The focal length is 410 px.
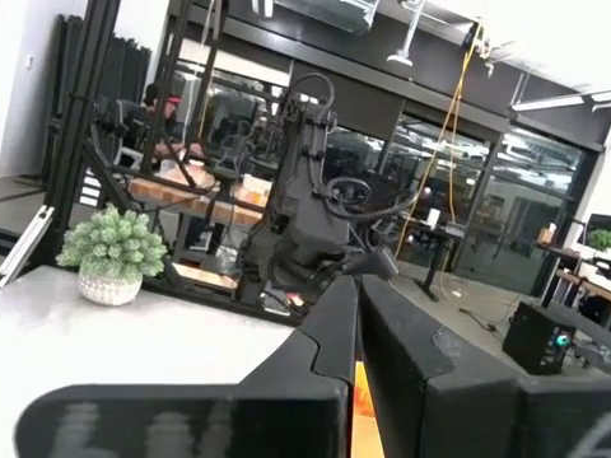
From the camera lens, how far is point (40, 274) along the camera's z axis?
2.207ft

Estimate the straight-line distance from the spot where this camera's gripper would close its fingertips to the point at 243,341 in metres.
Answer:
0.59

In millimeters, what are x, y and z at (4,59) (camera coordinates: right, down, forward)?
(-2256, -1275, 3187)

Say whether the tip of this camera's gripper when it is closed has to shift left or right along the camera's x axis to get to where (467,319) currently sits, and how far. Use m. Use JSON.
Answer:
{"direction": "right", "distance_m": 1.456}

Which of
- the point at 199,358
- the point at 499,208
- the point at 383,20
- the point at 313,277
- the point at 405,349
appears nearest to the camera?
the point at 405,349

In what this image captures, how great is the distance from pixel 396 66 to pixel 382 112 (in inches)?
18.13

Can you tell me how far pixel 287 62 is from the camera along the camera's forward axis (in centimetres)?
386.5

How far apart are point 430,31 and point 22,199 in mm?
3784

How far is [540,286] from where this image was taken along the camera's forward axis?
468.3cm

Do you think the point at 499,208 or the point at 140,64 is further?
the point at 499,208

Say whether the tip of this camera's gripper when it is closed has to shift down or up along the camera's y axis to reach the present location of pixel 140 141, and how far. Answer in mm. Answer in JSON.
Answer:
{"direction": "up", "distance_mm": 496}

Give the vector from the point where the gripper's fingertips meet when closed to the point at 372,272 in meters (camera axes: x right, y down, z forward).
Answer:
(0.064, 0.034, 0.380)

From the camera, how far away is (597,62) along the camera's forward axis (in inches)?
143.52

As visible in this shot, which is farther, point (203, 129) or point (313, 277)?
point (203, 129)

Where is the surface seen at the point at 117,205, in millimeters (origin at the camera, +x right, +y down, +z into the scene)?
(-311, -39, 703)

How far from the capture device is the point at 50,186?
696 mm

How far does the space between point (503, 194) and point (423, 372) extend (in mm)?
4897

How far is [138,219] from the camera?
645mm

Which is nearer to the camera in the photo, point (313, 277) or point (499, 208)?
point (313, 277)

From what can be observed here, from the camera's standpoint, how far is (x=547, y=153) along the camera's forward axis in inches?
174.50

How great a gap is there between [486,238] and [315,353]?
4.89 metres

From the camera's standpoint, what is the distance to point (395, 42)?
396.9 centimetres

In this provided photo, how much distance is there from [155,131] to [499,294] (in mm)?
4060

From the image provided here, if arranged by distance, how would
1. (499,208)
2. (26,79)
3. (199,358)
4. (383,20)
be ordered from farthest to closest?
(499,208) > (383,20) > (26,79) > (199,358)

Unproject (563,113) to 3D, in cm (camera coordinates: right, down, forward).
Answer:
(278.2, -124.2, 435.2)

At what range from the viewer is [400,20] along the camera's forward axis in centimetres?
393.2

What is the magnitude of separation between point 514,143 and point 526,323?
208.3 cm
